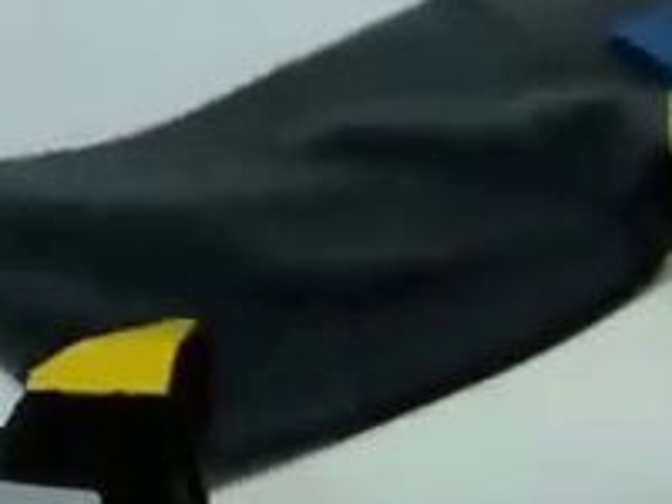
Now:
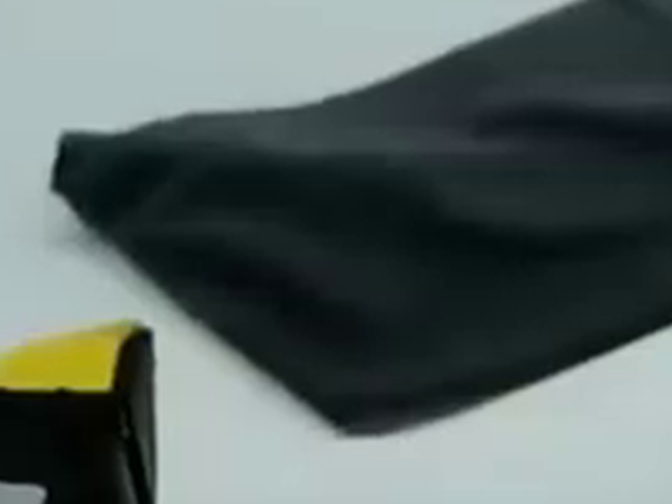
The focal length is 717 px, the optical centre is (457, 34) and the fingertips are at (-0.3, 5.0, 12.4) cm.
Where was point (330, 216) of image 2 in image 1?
[132, 265]
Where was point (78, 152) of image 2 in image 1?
out of view
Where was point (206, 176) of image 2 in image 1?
[10, 228]
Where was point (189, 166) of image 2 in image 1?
out of view
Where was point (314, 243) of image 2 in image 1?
[112, 296]
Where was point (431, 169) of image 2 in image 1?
[237, 208]
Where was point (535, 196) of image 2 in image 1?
[348, 233]
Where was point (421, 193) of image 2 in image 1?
[227, 235]
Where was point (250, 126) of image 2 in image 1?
[50, 170]
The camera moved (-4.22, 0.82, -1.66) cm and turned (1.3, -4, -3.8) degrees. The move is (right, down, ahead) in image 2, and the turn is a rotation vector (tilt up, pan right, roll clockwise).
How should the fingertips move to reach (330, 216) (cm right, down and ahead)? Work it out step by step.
In image 1: (132, 265)
Lens distortion: too large to triangulate
Depth ≈ 18.9 cm
Right of the camera ≈ -3.5 cm
Down from the camera ≈ 5.0 cm
From the fingertips = (right, down, depth) − fingertips = (-3.5, 5.0, 18.9) − (-0.3, 5.0, 12.4) = (-3.2, 0.0, 6.5) cm
Between the fingers? no
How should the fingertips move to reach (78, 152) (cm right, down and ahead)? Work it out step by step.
In image 1: out of view, so can't triangulate
Depth ≈ 19.3 cm
Right of the camera ≈ -11.5 cm
Down from the camera ≈ 3.6 cm
From the fingertips = (right, down, depth) − fingertips = (-11.5, 3.6, 19.3) − (-0.3, 5.0, 12.4) = (-11.2, -1.4, 6.9) cm
Between the fingers? no
